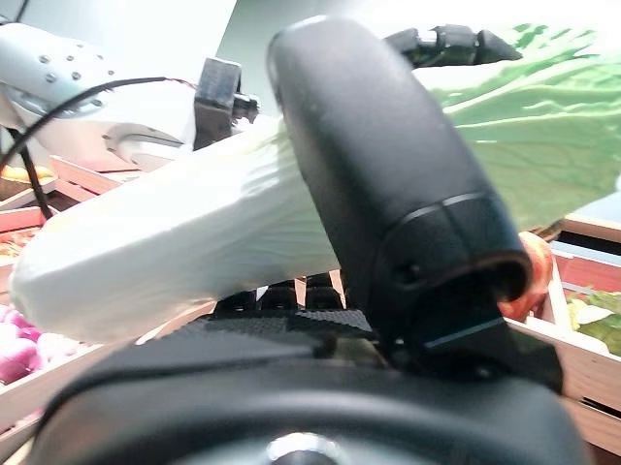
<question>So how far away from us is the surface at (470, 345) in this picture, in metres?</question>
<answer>0.054 m</answer>
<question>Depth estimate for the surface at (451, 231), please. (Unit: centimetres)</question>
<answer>5.2 cm</answer>
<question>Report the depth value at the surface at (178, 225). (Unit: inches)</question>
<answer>3.6 in</answer>
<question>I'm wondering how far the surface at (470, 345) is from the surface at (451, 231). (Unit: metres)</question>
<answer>0.022 m</answer>
